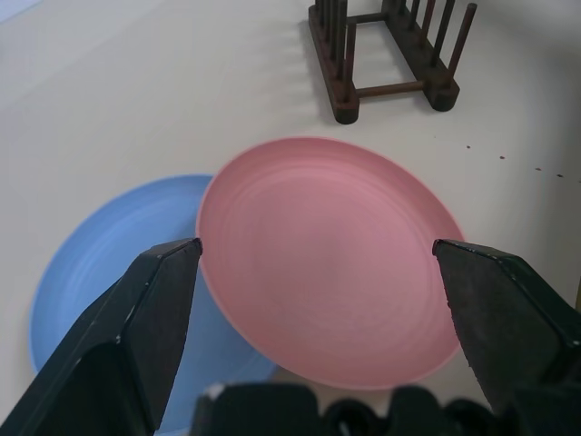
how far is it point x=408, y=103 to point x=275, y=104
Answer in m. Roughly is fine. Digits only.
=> 0.13
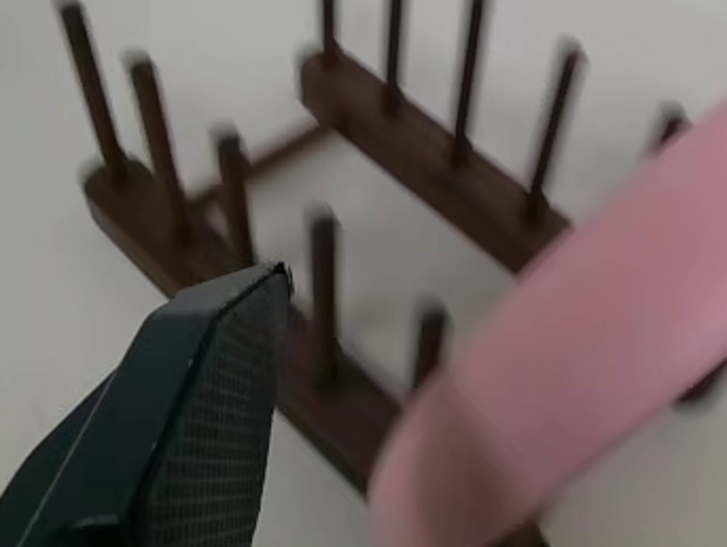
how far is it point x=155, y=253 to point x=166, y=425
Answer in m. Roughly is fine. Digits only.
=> 0.22
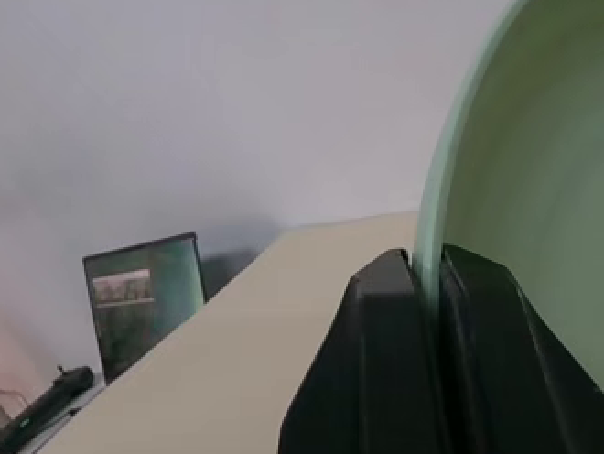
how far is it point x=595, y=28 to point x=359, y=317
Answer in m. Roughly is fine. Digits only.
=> 0.09
